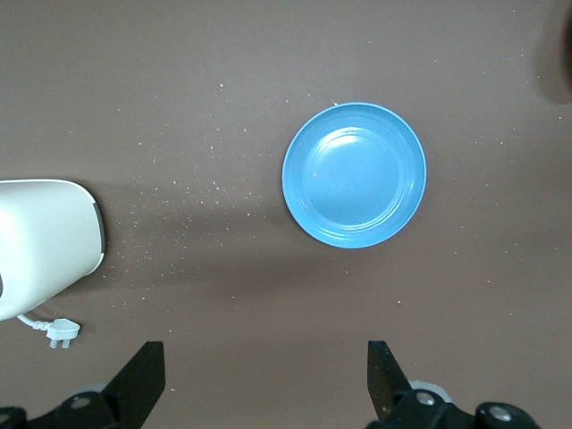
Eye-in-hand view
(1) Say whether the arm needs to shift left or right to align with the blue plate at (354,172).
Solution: Right for the blue plate at (354,172).
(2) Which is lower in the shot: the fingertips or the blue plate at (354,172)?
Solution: In the shot, the fingertips appear lower than the blue plate at (354,172).
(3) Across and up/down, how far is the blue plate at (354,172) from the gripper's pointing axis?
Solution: You'd move 0.101 m right and 0.098 m up.
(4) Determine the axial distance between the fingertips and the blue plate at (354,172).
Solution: I'd say 0.333 m.
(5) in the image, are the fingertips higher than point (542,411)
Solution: Yes.
